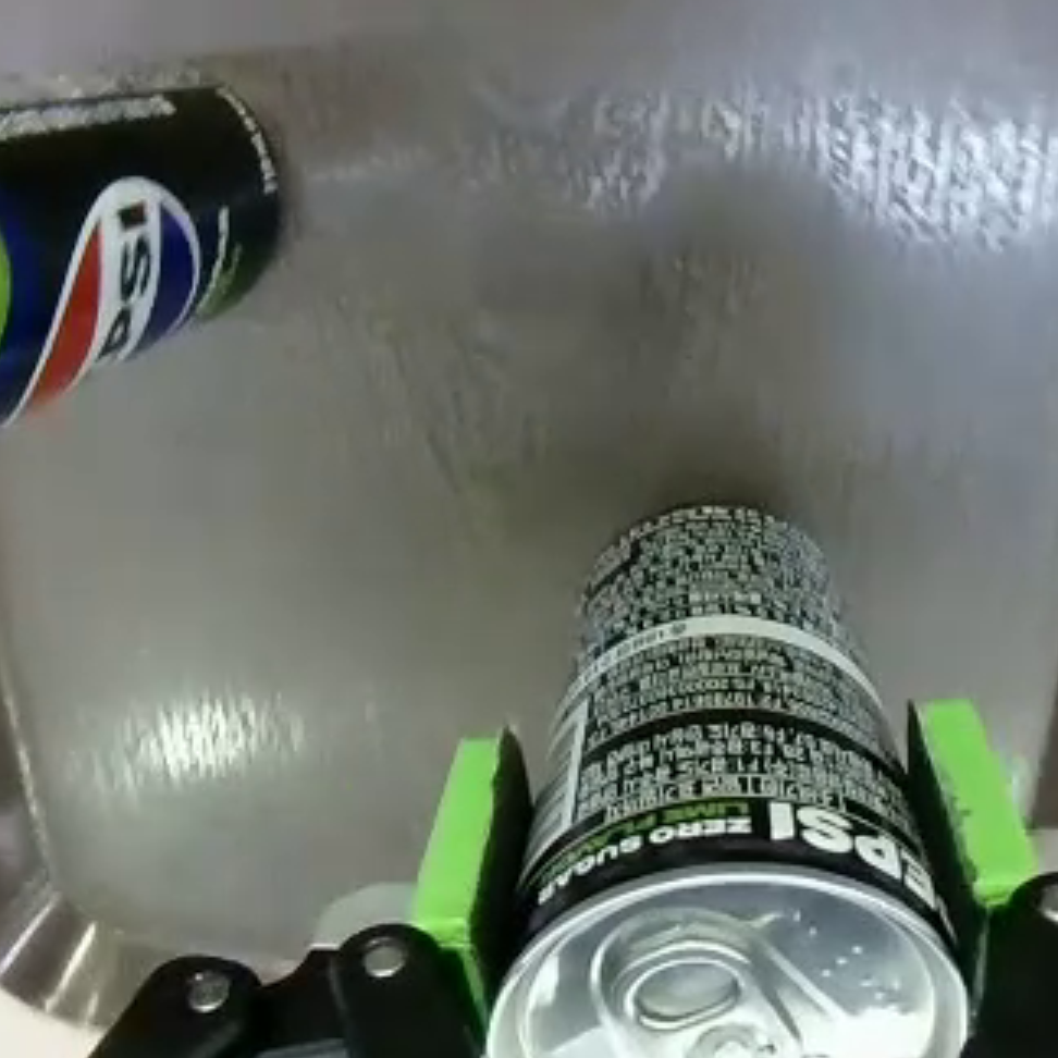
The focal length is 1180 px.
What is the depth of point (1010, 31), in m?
0.199
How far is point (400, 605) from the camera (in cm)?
24.6
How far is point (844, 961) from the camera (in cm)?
10.3
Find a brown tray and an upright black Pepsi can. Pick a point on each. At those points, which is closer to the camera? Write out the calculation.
Brown tray: pixel (458, 344), depth ≈ 22.5 cm
Upright black Pepsi can: pixel (716, 755), depth ≈ 11.8 cm
Depths: 11.8 < 22.5
Closer: upright black Pepsi can
